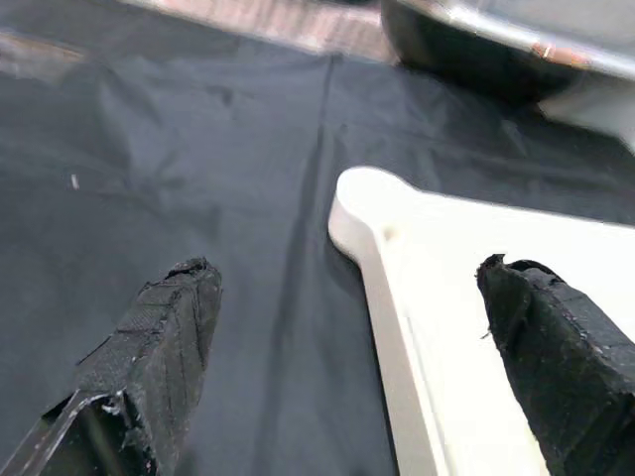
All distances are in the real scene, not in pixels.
The distance of point <581, 331> from point <361, 254> is about 177 mm.
The direct distance between point <217, 72> and point <96, 281> works out to 296 mm.
Point <591, 398> appears at a camera distance of 65 mm.
